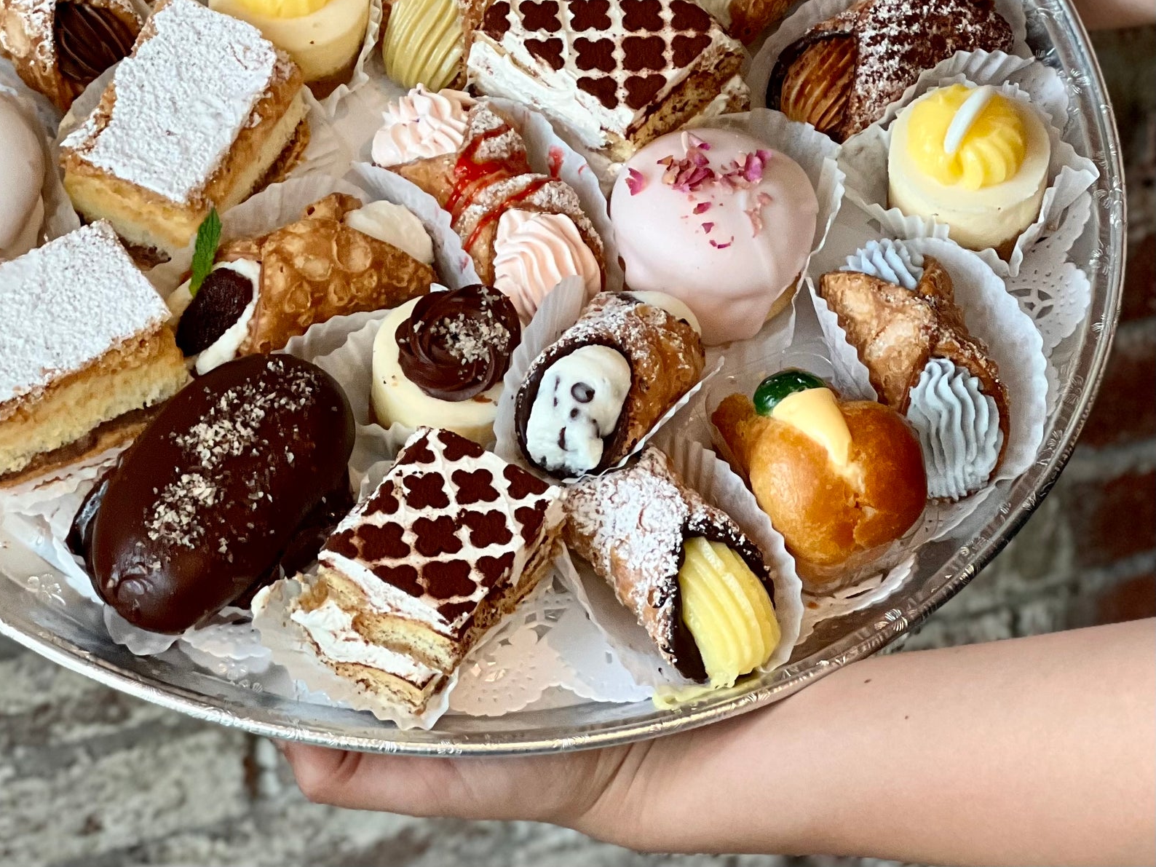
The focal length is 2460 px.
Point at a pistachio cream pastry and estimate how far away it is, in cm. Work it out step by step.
Location: (676, 568)
Edges: (600, 477), (761, 667)
Apparent span = √((761 − 600)² + (667 − 477)²) = 249 px
Physical span ≈ 6.9 cm
Distance from the camera = focal length × physical span / apparent span = 2460 × 6.9 / 249 = 68.2 cm
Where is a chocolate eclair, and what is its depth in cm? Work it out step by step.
Location: (218, 493)
Edges: (105, 601), (335, 383)
Apparent span = √((335 − 105)² + (601 − 383)²) = 317 px
Physical span ≈ 8.7 cm
Distance from the camera = focal length × physical span / apparent span = 2460 × 8.7 / 317 = 67.5 cm
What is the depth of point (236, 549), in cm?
66.9
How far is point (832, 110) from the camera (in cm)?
77.8
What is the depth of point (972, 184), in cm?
74.2
